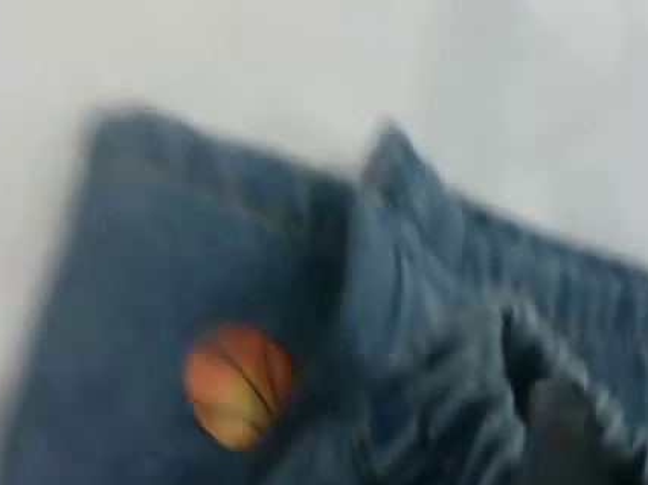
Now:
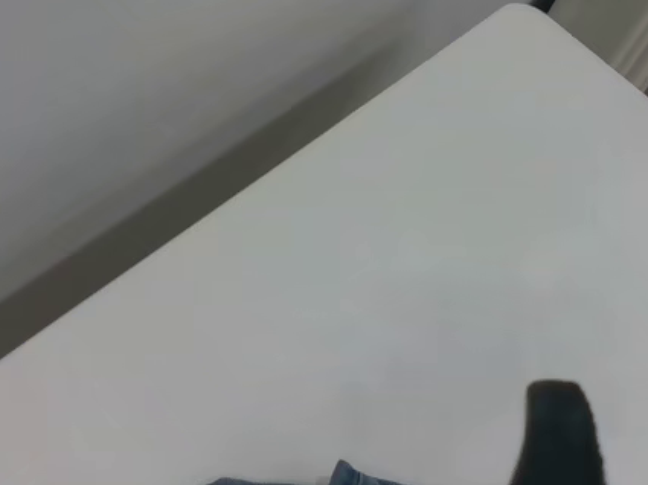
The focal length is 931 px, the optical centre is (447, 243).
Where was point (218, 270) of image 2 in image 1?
out of view
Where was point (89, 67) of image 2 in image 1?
out of view
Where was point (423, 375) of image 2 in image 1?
[516, 27]
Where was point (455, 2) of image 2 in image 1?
out of view
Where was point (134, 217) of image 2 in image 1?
out of view
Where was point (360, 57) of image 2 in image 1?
out of view
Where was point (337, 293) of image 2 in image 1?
out of view
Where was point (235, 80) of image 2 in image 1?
out of view
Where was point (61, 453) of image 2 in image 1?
out of view
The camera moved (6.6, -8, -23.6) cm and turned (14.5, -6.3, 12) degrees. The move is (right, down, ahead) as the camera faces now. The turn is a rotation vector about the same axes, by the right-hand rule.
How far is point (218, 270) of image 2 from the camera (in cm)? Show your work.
In image 1: out of view, so can't triangulate
Depth by eye ≈ 55.3 cm
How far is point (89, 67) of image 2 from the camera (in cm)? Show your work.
In image 1: out of view, so can't triangulate
Depth by eye ≈ 49.3 cm
